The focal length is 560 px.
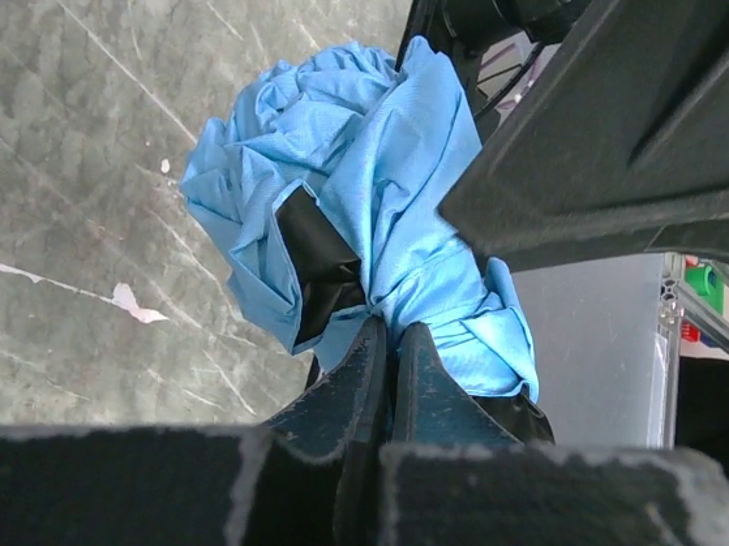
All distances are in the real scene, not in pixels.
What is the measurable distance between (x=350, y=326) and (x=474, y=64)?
439 millimetres

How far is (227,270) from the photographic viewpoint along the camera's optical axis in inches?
14.34

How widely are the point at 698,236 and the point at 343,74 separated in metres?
0.125

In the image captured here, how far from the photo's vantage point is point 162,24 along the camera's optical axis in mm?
351

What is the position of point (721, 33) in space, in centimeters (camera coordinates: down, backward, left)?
(-4.2, -9.1, -6.2)

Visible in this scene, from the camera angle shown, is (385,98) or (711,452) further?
(711,452)

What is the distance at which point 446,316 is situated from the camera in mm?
148

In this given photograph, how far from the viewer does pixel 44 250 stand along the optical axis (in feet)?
1.003

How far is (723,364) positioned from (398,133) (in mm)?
1035

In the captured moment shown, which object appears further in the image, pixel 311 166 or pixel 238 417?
pixel 238 417

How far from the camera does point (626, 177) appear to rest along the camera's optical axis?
0.095 meters

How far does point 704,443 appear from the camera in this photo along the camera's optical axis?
0.944 meters

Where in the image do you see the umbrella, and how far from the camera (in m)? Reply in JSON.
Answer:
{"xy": [356, 172], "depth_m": 0.136}

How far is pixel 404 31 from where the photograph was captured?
47.4 cm

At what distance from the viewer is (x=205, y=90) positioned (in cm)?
36.5

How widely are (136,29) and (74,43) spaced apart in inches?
1.42

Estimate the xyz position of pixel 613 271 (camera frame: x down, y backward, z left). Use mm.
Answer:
(-2, -663, -307)

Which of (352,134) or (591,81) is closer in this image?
(591,81)
